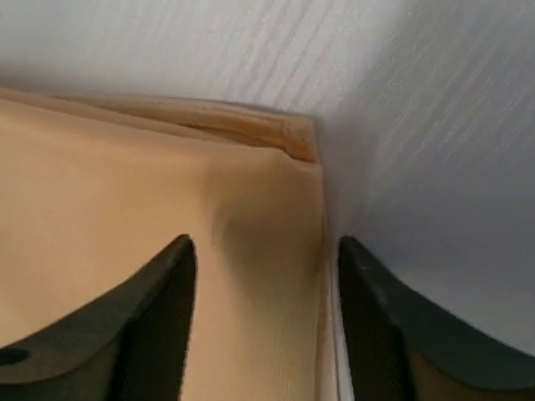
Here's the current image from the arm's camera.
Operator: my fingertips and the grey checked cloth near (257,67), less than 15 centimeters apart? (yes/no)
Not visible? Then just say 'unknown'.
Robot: unknown
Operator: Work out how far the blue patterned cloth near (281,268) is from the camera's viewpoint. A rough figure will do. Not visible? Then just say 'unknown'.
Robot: unknown
